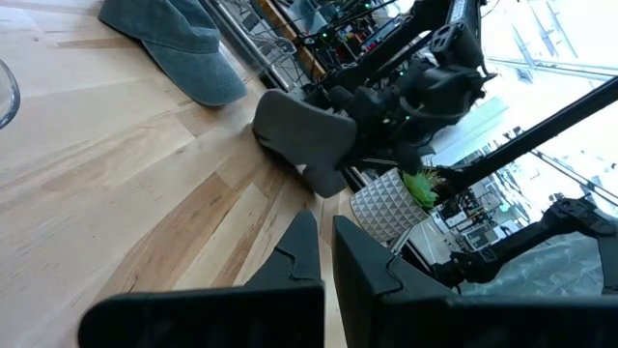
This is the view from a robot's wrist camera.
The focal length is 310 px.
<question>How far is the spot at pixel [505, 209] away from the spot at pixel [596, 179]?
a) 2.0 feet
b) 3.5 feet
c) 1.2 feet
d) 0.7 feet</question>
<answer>b</answer>
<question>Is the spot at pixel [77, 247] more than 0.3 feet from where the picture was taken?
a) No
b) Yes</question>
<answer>b</answer>
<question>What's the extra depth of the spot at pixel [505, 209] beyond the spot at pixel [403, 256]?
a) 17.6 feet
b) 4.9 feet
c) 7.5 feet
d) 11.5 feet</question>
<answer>d</answer>
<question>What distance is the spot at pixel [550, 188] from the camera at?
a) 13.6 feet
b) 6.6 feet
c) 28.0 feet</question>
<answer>a</answer>
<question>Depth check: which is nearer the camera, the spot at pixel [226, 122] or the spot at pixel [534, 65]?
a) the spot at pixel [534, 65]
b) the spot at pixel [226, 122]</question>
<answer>b</answer>
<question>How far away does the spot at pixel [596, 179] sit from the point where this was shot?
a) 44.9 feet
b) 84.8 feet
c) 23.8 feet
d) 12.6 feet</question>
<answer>d</answer>
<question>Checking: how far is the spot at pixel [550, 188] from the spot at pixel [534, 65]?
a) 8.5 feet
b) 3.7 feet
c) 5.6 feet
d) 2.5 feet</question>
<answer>c</answer>
